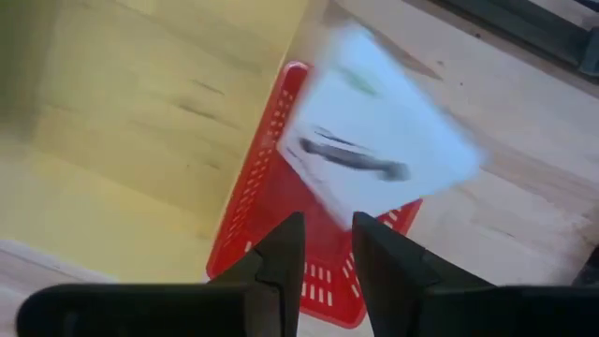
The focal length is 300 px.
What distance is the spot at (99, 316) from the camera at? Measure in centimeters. 3.6 cm.
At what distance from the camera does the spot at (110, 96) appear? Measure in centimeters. 23.7 cm.
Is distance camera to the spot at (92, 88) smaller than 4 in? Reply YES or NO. NO.
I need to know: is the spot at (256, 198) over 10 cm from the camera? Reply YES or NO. YES.
